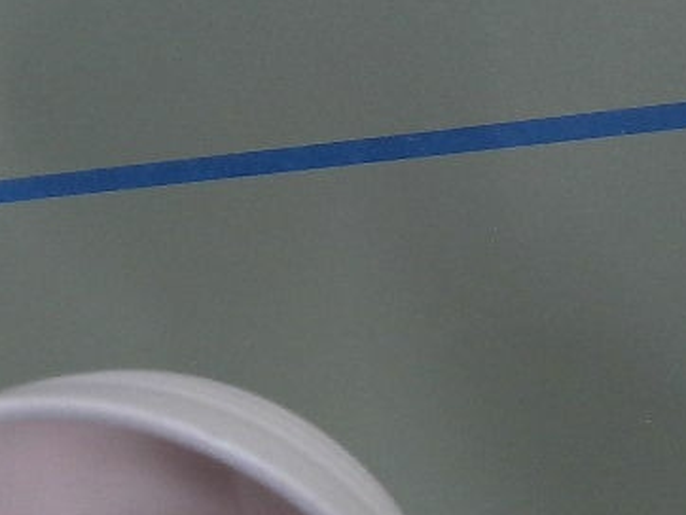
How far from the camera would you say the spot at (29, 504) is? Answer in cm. It's roughly 19.7 centimeters from the lens.
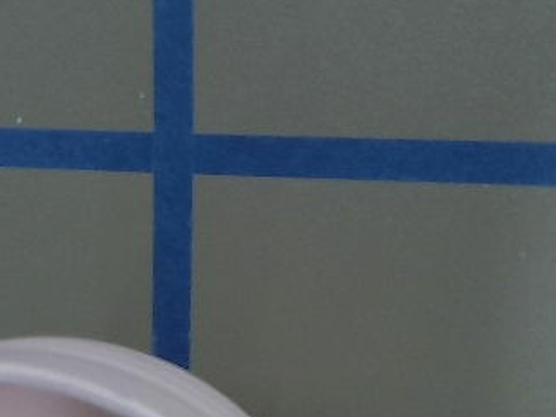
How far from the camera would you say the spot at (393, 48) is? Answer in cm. It's roughly 18.3 centimeters from the lens.
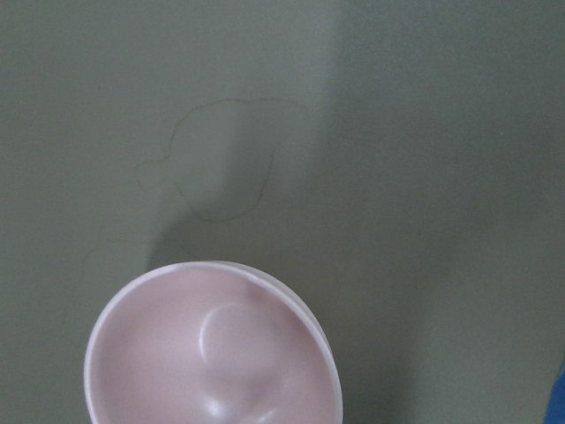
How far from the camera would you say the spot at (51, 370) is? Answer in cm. It's roughly 26.2 centimeters from the lens.
